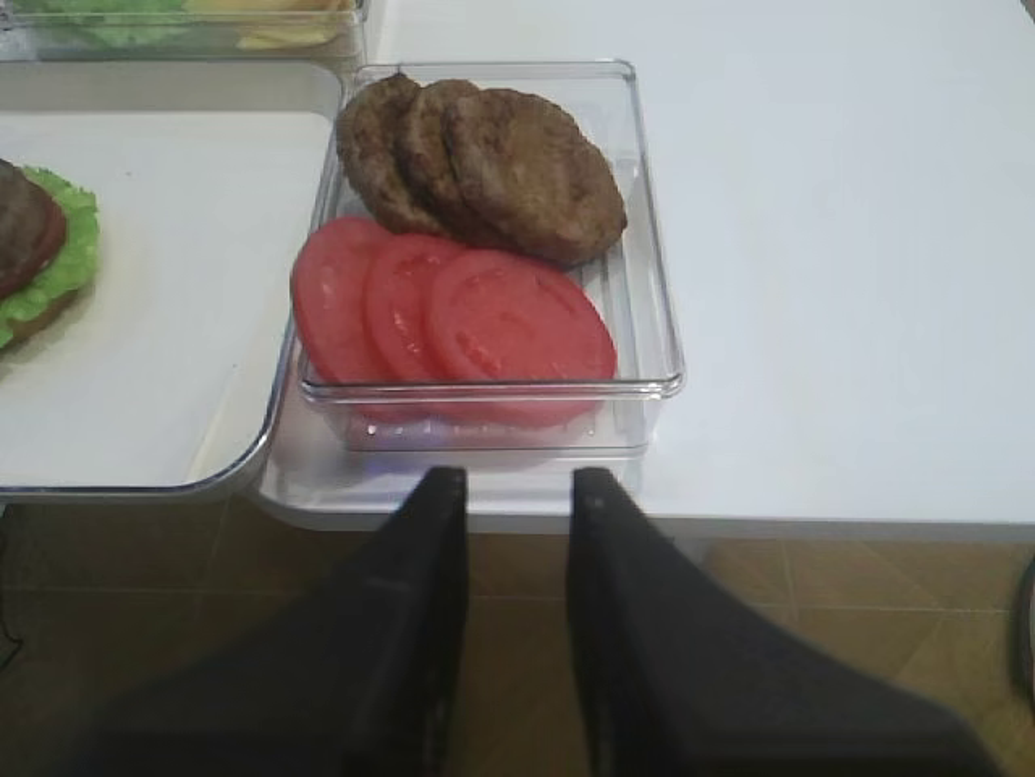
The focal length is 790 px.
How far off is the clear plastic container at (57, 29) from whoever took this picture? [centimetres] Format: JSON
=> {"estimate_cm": 41.2}
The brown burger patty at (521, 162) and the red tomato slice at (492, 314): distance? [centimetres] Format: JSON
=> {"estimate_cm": 7.6}
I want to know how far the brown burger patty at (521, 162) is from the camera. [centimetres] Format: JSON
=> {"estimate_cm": 34.1}
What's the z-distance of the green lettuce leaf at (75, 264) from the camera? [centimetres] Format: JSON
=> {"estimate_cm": 33.6}
